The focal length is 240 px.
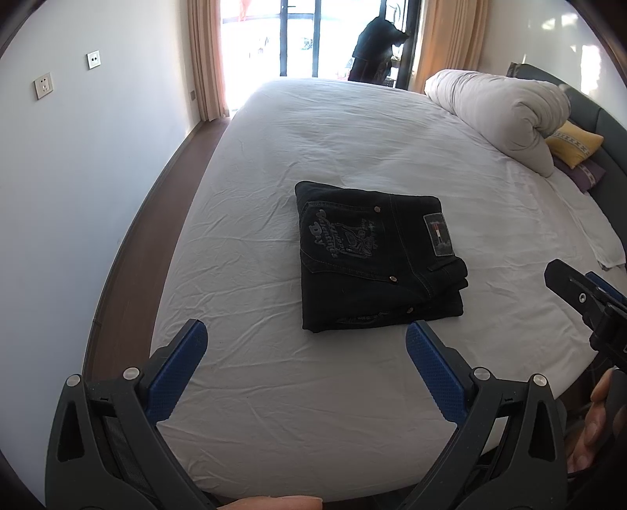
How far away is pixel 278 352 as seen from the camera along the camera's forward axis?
276 mm

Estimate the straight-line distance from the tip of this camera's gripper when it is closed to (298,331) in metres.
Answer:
0.17

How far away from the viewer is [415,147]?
68.4 cm

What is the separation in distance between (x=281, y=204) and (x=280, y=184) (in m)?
0.07

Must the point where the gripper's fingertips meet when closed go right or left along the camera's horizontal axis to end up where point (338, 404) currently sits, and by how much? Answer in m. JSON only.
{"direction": "right", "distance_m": 0.035}

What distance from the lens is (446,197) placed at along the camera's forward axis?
513 millimetres

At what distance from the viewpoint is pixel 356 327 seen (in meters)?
0.29

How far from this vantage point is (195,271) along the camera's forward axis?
0.34 m

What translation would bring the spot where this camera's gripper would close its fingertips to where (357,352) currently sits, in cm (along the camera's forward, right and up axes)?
(14.9, 6.1, -8.2)

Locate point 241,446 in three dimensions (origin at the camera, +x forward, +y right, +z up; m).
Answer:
(0.201, -0.074, -0.210)

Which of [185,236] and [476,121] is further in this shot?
[476,121]

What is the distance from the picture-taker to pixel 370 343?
0.29 m

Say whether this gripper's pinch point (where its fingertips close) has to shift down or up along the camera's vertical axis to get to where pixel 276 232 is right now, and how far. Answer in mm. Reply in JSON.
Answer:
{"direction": "up", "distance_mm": 75}

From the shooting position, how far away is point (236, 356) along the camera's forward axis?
26.8 cm

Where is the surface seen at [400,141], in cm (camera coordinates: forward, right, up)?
(70.2, 30.8, 38.9)

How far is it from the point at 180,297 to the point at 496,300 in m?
0.52

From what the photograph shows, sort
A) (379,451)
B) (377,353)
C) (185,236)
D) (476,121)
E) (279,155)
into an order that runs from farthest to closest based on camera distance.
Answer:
(476,121) → (279,155) → (185,236) → (377,353) → (379,451)

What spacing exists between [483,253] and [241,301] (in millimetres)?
464

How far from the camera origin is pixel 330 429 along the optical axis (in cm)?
21.7

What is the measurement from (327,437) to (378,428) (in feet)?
0.19

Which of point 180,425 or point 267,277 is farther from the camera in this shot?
point 267,277

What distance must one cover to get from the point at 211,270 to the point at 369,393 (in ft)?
0.90

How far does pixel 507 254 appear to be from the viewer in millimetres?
409

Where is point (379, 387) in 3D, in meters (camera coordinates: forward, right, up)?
(0.249, 0.085, -0.153)

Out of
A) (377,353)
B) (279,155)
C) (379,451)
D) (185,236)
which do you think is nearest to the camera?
(379,451)

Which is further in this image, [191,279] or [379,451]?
[191,279]

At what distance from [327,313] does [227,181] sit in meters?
0.36
